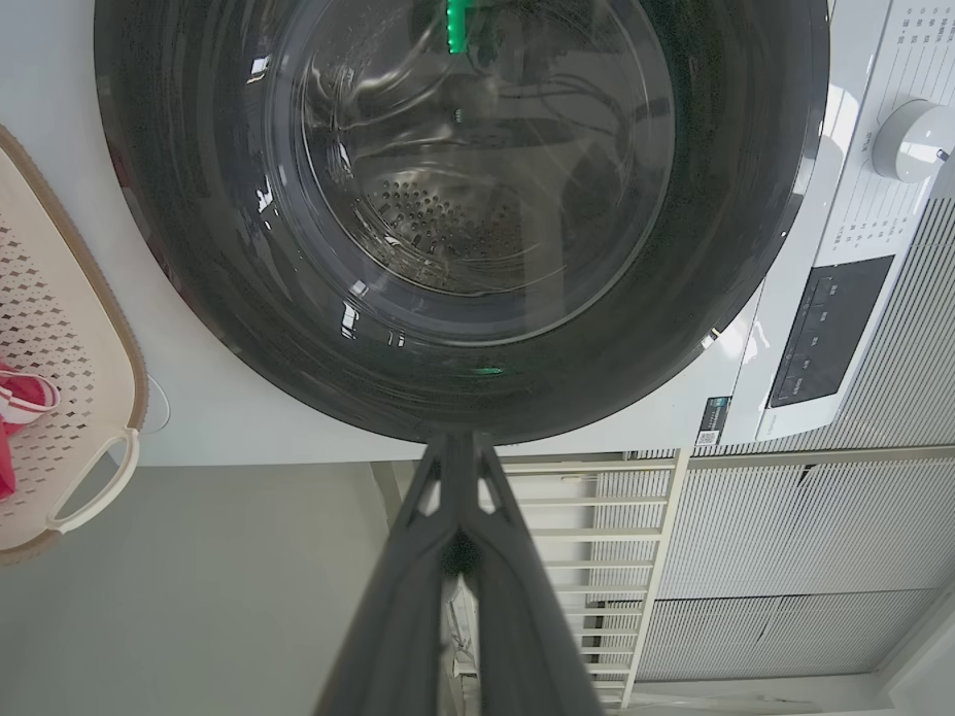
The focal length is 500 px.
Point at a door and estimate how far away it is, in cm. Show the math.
Position in the image: (206, 259)
Edge pixels: (148, 222), (790, 222)
Apparent size = 790 − 148 = 642 px
Actual size ≈ 47.4 cm
Depth = focal length × actual size / apparent size = 500 × 47.4 / 642 = 36.9 cm
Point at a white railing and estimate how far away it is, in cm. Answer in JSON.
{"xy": [598, 536], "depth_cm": 207.2}
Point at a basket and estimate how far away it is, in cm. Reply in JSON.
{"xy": [113, 340], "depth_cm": 46.2}
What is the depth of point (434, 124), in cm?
39.7
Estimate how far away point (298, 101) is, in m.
0.380
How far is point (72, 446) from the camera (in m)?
0.441
